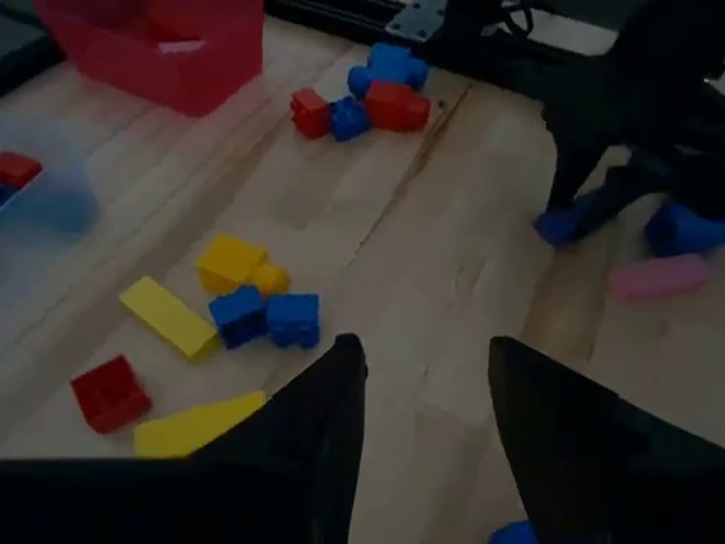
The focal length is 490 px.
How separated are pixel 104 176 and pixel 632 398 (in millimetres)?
440

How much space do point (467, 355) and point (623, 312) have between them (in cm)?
12.5

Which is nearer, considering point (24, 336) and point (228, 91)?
point (24, 336)

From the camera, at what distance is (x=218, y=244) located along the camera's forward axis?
341 mm

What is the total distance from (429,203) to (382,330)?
12.8cm

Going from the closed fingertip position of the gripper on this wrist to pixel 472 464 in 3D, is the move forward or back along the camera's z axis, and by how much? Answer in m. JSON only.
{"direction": "forward", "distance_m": 0.176}

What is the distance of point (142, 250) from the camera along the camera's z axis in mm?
375

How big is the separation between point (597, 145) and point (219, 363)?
10.98 inches

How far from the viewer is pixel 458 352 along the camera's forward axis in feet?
1.08

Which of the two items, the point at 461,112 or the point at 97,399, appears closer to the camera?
the point at 97,399

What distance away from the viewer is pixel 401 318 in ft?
1.13

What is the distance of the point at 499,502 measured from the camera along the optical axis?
0.27 meters

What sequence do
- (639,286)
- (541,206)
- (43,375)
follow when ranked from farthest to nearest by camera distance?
(541,206)
(639,286)
(43,375)

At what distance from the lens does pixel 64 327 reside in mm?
336

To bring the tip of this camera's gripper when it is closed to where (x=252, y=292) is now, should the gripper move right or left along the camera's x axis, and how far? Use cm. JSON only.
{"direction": "left", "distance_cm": 8.6}

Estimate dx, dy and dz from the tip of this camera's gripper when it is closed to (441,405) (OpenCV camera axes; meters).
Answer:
(0.035, 0.065, 0.198)

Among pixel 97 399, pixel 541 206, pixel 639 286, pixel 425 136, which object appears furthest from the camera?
pixel 425 136

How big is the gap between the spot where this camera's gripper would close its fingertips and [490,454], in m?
0.21

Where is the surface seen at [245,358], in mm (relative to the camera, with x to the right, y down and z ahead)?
(-76, 57, 324)

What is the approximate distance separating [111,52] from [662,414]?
533mm

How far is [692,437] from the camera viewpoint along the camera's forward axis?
62 mm

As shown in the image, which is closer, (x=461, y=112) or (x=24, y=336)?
(x=24, y=336)

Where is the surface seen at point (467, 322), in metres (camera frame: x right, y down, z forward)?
(0.074, 0.036, 0.342)

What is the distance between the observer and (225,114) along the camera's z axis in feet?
1.55

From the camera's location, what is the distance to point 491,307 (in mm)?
350

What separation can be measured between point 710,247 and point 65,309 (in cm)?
47.9

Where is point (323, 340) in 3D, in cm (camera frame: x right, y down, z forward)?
(-2.6, 4.7, 33.3)
